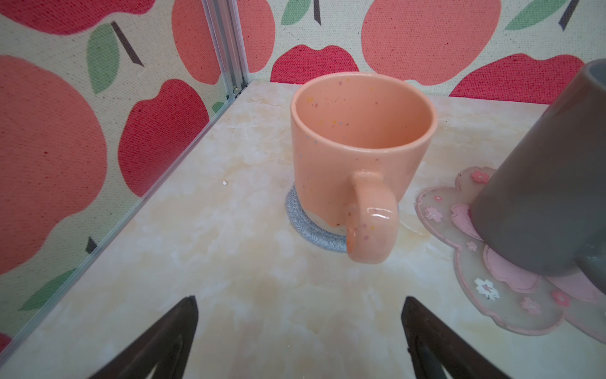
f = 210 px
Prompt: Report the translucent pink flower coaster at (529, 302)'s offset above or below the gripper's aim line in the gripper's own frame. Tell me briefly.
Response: Go 0.047 m down.

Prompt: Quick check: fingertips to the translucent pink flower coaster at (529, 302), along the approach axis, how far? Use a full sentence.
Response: Depth-wise, along the approach, the translucent pink flower coaster at (529, 302) lies in front of the fingers by 0.035 m.

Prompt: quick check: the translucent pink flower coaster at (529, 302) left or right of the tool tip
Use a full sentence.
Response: Compared with the jaws, the translucent pink flower coaster at (529, 302) is off to the right.

